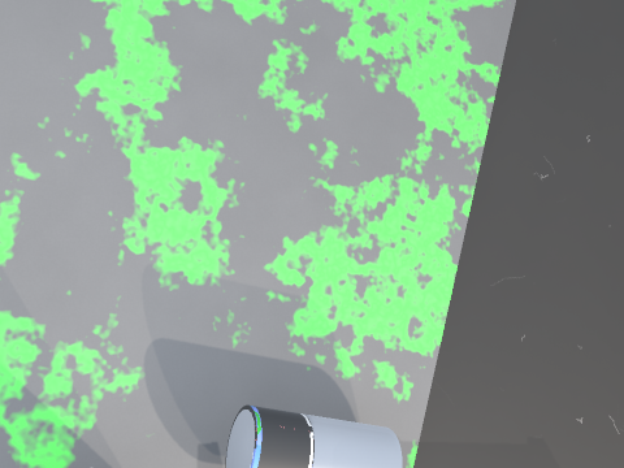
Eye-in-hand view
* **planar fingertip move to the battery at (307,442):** Right 0.4 inches / down 4.1 inches.
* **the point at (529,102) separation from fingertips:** 12.2 inches.
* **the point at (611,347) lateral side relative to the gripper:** Right.
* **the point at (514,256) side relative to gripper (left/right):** Right.
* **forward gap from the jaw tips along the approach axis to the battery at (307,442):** 5.4 inches.
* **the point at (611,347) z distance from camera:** 15.1 inches.
